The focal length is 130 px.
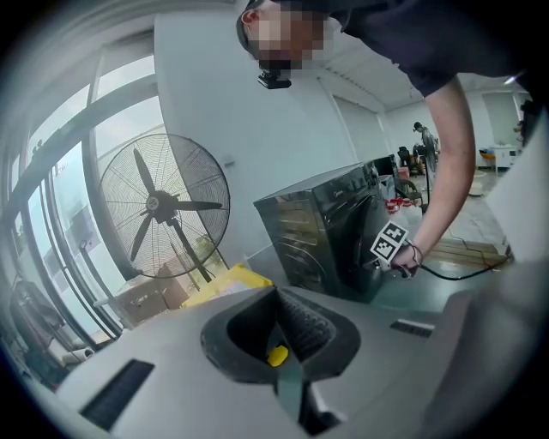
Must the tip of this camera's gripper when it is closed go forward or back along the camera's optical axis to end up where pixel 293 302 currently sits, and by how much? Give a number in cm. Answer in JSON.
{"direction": "back", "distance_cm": 2.9}

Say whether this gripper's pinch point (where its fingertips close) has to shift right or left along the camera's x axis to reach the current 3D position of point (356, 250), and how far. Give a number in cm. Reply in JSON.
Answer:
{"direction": "right", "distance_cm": 31.2}

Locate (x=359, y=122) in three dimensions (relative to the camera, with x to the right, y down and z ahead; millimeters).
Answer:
(1927, -2191, 2132)

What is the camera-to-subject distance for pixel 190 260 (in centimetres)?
73.5

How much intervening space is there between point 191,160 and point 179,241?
503mm

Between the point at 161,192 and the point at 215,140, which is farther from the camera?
the point at 215,140

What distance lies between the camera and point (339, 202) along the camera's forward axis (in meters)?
0.416

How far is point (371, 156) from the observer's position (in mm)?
2339

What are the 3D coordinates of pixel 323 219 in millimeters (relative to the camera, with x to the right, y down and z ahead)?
(161, -1, 394)

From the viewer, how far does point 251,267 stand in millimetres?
927

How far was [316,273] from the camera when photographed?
0.560 meters

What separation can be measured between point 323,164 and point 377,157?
2.449 m

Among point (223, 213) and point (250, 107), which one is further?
point (250, 107)

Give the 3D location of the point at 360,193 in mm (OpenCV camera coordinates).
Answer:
(368, -114, 477)

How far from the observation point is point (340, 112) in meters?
1.665

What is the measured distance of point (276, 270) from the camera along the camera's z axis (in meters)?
1.011

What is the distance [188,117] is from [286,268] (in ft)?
4.839

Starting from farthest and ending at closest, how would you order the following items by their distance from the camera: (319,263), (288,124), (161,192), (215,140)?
(288,124), (215,140), (161,192), (319,263)

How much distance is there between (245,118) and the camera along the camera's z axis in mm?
1028

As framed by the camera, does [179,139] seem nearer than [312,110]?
Yes

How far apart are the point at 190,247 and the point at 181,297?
0.533 m

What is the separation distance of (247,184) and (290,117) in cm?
95.2

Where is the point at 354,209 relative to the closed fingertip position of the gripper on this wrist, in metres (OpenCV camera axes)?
(0.313, -0.095, 0.349)

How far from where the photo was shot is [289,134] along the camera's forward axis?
4.082 ft

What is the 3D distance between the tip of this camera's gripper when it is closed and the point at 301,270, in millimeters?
636

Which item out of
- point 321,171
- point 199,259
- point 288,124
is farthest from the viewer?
point 321,171

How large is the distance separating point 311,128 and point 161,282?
2.162 m
